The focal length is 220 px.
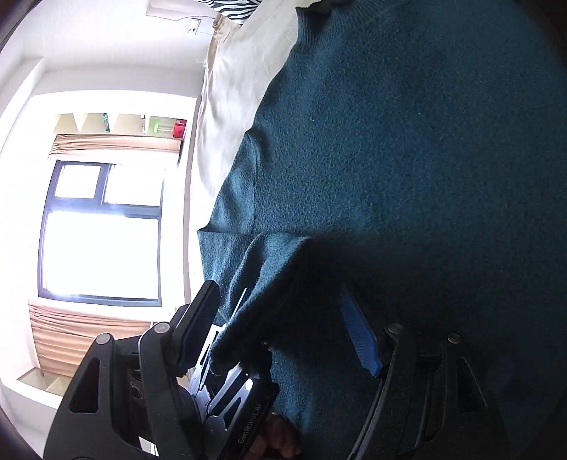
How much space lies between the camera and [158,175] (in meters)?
2.290

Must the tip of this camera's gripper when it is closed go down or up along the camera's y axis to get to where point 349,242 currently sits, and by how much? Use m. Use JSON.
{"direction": "up", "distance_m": 0.028}

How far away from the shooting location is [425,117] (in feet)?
0.270

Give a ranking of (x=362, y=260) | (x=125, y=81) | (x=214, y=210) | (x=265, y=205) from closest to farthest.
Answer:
(x=362, y=260) < (x=265, y=205) < (x=214, y=210) < (x=125, y=81)

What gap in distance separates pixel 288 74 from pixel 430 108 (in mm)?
156

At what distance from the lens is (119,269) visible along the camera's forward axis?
187.0 centimetres

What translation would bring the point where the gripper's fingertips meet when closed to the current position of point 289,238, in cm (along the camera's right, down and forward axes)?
(0.8, -2.8, 4.1)

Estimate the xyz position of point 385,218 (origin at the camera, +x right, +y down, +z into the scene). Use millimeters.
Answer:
(59, -5, 108)

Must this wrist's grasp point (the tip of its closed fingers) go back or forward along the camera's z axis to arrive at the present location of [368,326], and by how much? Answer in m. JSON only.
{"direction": "back", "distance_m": 0.053}

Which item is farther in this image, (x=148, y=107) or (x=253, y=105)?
(x=148, y=107)

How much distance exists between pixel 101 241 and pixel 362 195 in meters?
2.608

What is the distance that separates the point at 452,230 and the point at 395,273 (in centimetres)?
4.0

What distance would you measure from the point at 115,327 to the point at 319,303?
2232mm

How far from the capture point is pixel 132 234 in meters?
2.033

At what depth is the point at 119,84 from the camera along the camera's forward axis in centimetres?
124.8

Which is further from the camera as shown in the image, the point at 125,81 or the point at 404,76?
the point at 125,81

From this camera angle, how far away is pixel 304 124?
164mm

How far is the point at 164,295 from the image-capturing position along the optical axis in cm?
197.5

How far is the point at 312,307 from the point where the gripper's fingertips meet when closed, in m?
0.039

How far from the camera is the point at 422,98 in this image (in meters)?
0.082

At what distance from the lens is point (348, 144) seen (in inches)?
5.09

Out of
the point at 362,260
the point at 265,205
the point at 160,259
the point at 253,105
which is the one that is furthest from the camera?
the point at 160,259

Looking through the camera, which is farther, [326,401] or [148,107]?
[148,107]

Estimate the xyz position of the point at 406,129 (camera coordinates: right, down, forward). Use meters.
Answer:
(0.070, -0.053, 0.094)

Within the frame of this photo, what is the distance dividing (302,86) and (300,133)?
48 millimetres

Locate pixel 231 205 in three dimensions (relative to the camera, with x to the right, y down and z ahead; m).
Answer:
(-0.058, -0.029, 0.276)

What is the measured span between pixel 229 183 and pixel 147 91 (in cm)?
190.3
